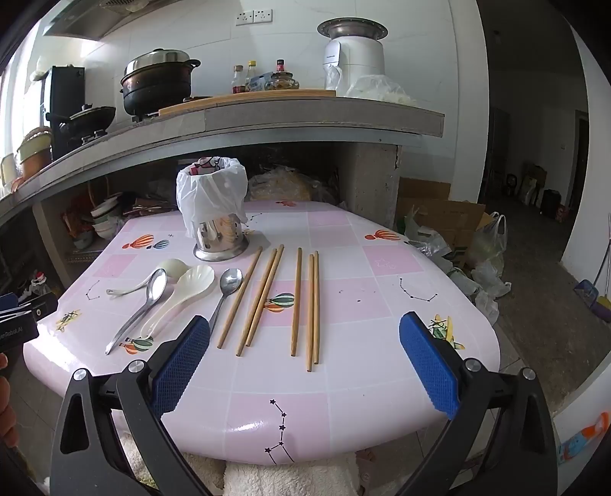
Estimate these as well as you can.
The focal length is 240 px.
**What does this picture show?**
A gripper is held over a kitchen table with spoons and chopsticks laid out on it.

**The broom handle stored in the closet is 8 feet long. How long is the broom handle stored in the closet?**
8 feet

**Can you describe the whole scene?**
A pink and white table with spoons, chopsticks and a metal container lined with a plastic bag stands in a kitchen. Behind it, a counter holds a dark pot, a pan and some bottles. A cardboard box and plastic bags sit to the right, near an opening to a darker room.

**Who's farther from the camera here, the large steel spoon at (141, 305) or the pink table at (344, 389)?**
The large steel spoon.

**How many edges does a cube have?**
A cube has 12 edges.

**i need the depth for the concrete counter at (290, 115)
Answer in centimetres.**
Approx. 46.4 cm.

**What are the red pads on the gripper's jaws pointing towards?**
The pads are blue, not red.

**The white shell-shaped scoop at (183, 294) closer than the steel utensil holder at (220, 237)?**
Yes.

